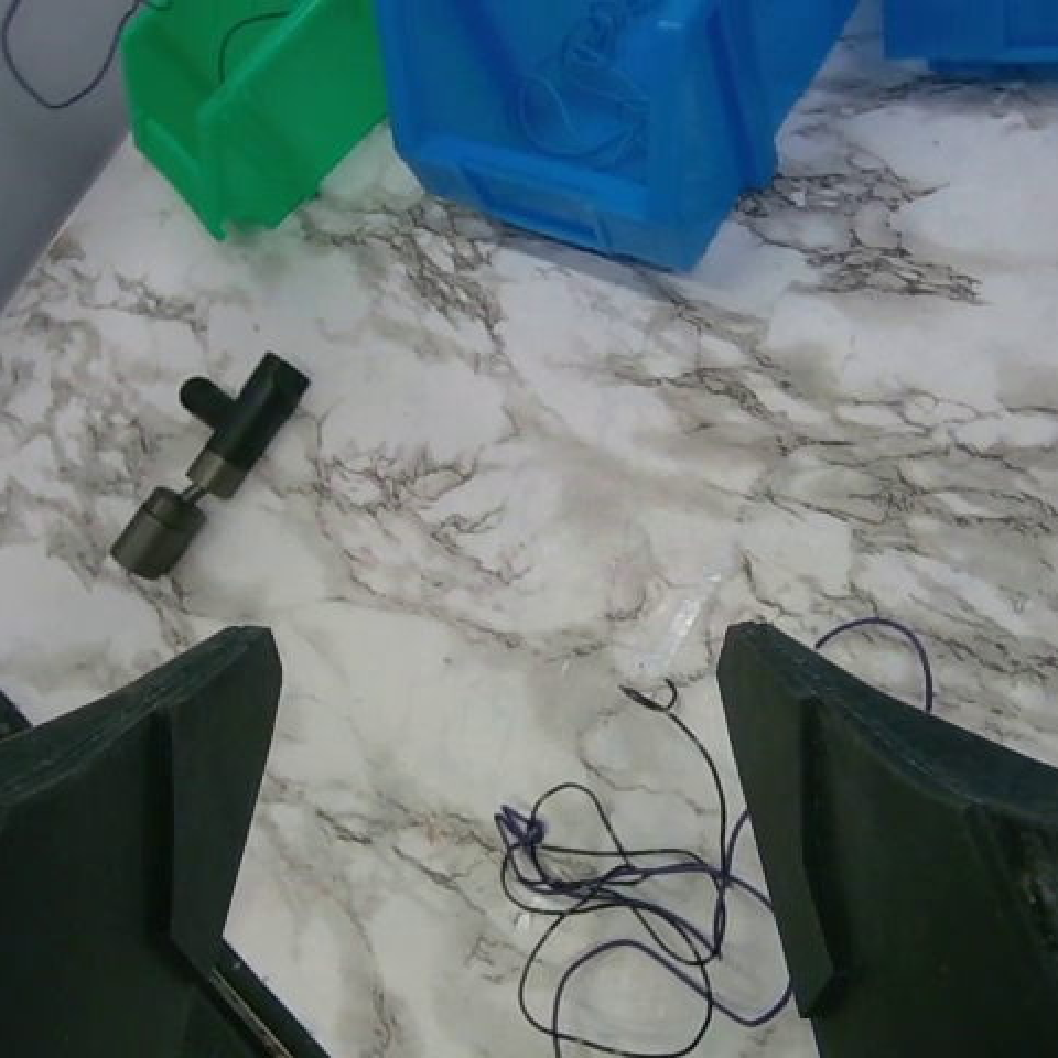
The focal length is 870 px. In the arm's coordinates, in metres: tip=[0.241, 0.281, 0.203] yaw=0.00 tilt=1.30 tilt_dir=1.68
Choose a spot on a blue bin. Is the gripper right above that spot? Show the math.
Blue bin: at (607, 126)
Going straight down, the gripper lands at: (711, 780)
Gap right in the picture ≈ -0.019 m
Gap up in the picture ≈ 0.308 m
Picture right, in the arm's axes = (cos(yaw), sin(yaw)) = (cos(0.00), sin(0.00)) = (1.000, 0.000)
Picture up, in the arm's axes = (-sin(yaw), cos(yaw)) = (0.000, 1.000)
Move = gap right × picture right + gap up × picture up = -0.019 × (1.000, 0.000) + 0.308 × (0.000, 1.000) = (-0.019, 0.308) m
Goal = tip + move = (0.241, 0.281) + (-0.019, 0.308) = (0.222, 0.589) m
Length of the move = √((-0.019)² + 0.308²) = 0.309 m
Lined up (within 0.02 m)? 0.309 ≥ 0.02, so no
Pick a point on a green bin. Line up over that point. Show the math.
Green bin: at (254, 93)
Going straight down, the gripper lands at: (711, 780)
Gap right in the picture ≈ -0.181 m
Gap up in the picture ≈ 0.332 m
Picture right, in the arm's axes = (cos(yaw), sin(yaw)) = (cos(0.00), sin(0.00)) = (1.000, 0.000)
Picture up, in the arm's axes = (-sin(yaw), cos(yaw)) = (0.000, 1.000)
Move = gap right × picture right + gap up × picture up = -0.181 × (1.000, 0.000) + 0.332 × (0.000, 1.000) = (-0.181, 0.332) m
Goal = tip + move = (0.241, 0.281) + (-0.181, 0.332) = (0.060, 0.613) m
Length of the move = √((-0.181)² + 0.332²) = 0.378 m
Already lined up (within 0.02 m)? 0.378 ≥ 0.02, so no
